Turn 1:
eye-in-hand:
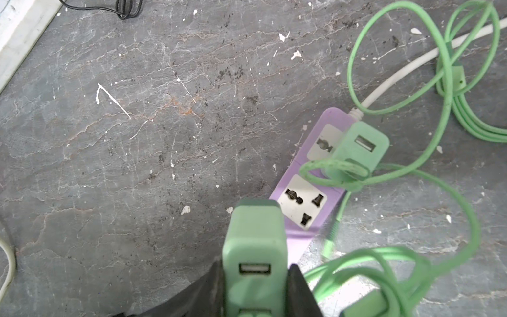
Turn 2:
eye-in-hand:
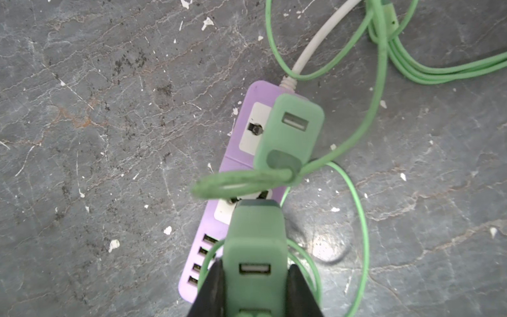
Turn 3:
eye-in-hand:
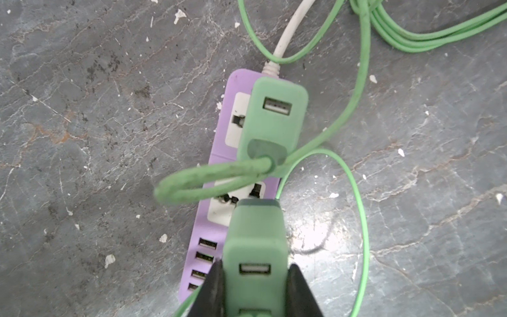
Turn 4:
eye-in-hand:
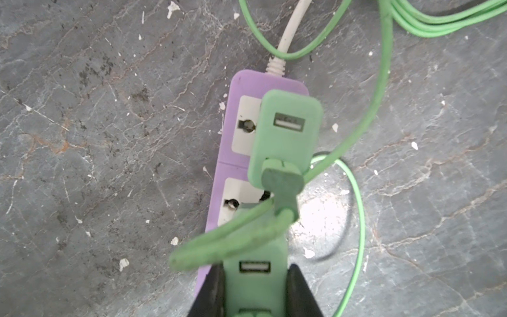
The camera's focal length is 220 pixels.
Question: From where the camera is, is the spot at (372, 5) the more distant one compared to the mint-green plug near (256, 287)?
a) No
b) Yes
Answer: b

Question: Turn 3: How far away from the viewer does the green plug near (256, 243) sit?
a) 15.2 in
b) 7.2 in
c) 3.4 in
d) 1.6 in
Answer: c

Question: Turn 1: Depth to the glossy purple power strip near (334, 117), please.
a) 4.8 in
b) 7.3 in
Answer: b

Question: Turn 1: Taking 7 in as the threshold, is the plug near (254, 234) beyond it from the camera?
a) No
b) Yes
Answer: a

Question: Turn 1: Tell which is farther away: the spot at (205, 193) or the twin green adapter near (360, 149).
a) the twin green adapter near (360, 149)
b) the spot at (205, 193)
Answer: b

